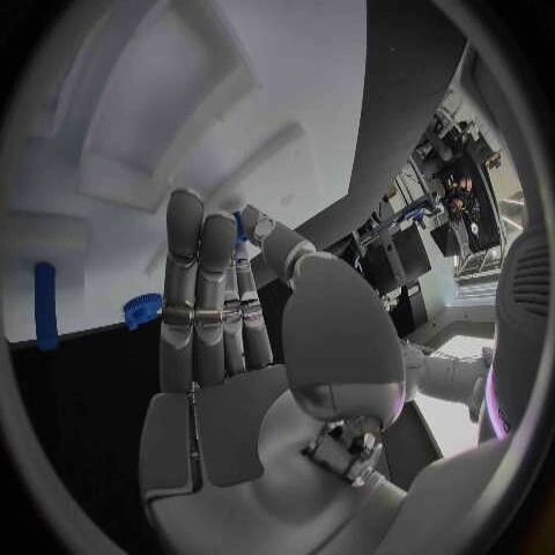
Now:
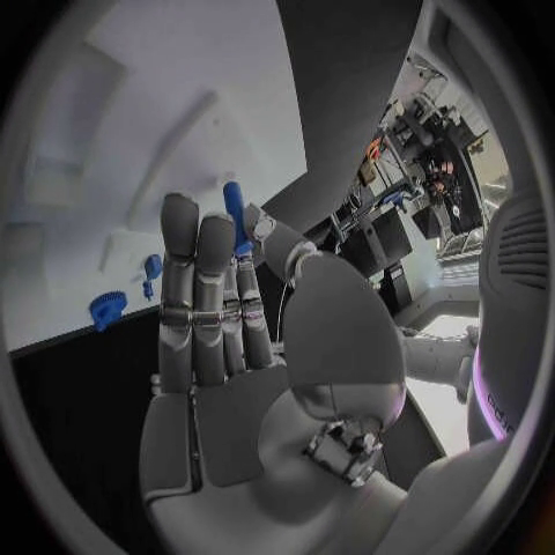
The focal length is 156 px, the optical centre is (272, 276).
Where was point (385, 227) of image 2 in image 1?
[405, 244]
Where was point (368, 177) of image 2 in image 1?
[389, 192]
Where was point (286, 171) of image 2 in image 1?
[332, 195]
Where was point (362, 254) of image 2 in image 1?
[381, 271]
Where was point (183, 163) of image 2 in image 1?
[255, 182]
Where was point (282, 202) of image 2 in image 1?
[318, 224]
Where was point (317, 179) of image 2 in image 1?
[353, 201]
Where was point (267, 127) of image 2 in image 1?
[330, 158]
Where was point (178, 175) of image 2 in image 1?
[247, 193]
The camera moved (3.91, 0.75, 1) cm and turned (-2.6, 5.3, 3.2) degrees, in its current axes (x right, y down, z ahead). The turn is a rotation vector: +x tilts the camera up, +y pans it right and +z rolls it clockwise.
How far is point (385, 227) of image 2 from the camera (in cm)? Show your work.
In image 1: (405, 244)
Lens distortion: too large to triangulate
Estimated depth ≈ 92.9 cm
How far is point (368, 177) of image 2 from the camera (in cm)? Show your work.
In image 1: (389, 192)
Lens distortion: too large to triangulate
Estimated depth ≈ 94.6 cm
